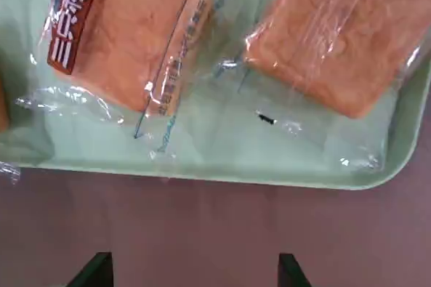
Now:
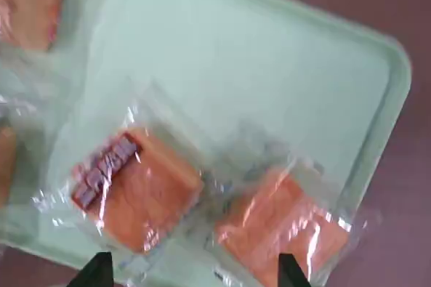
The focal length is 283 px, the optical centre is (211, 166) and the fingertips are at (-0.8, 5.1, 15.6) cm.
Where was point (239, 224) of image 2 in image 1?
[273, 15]
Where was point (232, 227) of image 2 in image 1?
[262, 25]
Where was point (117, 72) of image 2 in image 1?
out of view
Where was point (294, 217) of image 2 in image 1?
out of view
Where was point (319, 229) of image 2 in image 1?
out of view
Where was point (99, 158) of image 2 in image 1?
out of view
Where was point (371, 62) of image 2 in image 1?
out of view
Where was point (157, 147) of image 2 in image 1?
out of view
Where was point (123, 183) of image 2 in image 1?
[102, 18]
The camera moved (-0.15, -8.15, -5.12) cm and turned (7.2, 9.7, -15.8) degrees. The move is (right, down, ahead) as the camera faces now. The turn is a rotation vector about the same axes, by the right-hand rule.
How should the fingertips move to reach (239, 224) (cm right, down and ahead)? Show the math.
Same point in image 1: (273, 15)
Lens distortion: small
With the camera's turn undone = (273, 15) rotated by (-7.2, -9.7, 15.8) degrees = (253, 76)
Shift in y = 76 - 224 = -148 px
Pixels from centre = 76 - 166 = -90 px
Depth = (focal length · move down - pixels from centre · move ahead) / shift = (283 · (-8.15) - (-90) · (-5.12)) / (-148) = (-2306.45 - 460.8) / (-148) = -2767.25 / (-148) = 18.7 cm
Right of the camera = (x - centre x) · depth / focal length = (239 - 211) · 18.7 / 283 = 1.9 cm
Down from the camera = (y - centre y) · depth / focal length = (224 - 166) · 18.7 / 283 = 3.8 cm
From the fingertips = (right, down, depth) - fingertips = (1.9, 3.8, 18.7) - (-0.8, 5.1, 15.6) = (2.7, -1.3, 3.1) cm
Would closing now pinch that exact spot? no
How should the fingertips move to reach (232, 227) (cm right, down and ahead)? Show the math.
Same point in image 1: (262, 25)
Lens distortion: small
With the camera's turn undone = (262, 25) rotated by (-7.2, -9.7, 15.8) degrees = (242, 81)
Shift in y = 81 - 227 = -146 px
Pixels from centre = 81 - 166 = -85 px
Depth = (focal length · move down - pixels from centre · move ahead) / shift = (283 · (-8.15) - (-85) · (-5.12)) / (-146) = (-2306.45 - 435.2) / (-146) = -2741.65 / (-146) = 18.8 cm
Right of the camera = (x - centre x) · depth / focal length = (232 - 211) · 18.8 / 283 = 1.4 cm
Down from the camera = (y - centre y) · depth / focal length = (227 - 166) · 18.8 / 283 = 4.1 cm
From the fingertips = (right, down, depth) - fingertips = (1.4, 4.1, 18.8) - (-0.8, 5.1, 15.6) = (2.2, -1.0, 3.2) cm
Would closing now pinch that exact spot? no
